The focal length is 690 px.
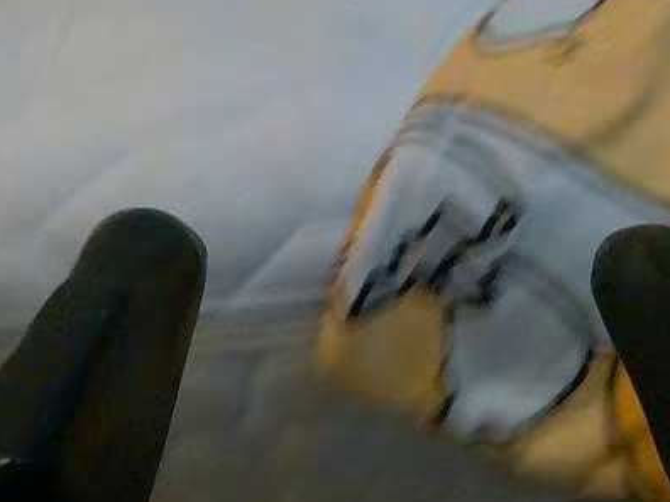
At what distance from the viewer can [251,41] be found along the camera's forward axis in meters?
0.518

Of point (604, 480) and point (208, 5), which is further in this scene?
point (208, 5)

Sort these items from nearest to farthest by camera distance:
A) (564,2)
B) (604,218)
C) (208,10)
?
(604,218), (564,2), (208,10)

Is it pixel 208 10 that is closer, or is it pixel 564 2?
pixel 564 2

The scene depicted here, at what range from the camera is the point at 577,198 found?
1.280 feet

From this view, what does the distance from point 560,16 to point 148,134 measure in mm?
287

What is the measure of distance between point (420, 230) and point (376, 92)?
0.111 meters

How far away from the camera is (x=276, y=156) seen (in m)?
0.419

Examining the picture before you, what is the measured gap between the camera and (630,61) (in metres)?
0.419

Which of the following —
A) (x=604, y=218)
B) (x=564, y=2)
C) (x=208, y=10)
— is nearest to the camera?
(x=604, y=218)

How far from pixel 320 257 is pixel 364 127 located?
87mm

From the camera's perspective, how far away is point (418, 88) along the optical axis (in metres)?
0.446

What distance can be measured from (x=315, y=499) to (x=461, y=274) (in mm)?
220

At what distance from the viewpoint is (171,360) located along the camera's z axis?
93mm

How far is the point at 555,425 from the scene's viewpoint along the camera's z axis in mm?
422

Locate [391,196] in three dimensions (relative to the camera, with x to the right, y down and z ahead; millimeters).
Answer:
(33, -31, 394)

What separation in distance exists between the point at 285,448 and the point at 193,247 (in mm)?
397

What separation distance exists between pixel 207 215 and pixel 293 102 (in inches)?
3.98

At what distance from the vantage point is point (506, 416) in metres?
0.422

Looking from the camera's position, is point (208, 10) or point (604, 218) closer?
point (604, 218)

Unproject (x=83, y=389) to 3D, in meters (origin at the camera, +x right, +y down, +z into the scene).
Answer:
(-0.023, 0.013, 0.065)

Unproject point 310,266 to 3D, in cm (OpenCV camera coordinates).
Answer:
(-1.4, 0.9, 40.7)

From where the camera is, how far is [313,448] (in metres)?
0.477
